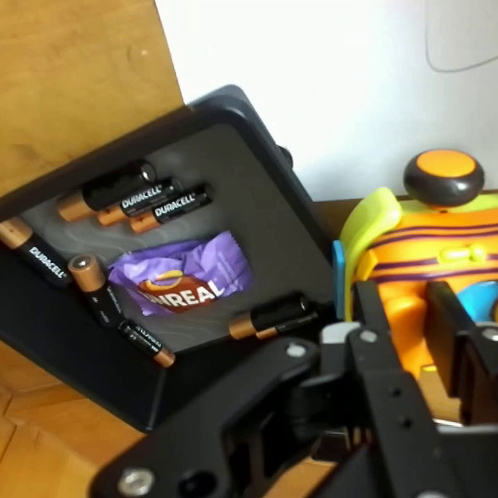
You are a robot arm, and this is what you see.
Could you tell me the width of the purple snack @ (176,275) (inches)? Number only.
1.5
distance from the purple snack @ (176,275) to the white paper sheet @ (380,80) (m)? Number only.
0.136
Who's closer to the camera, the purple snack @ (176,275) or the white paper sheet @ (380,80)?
white paper sheet
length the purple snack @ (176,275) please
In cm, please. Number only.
6.5
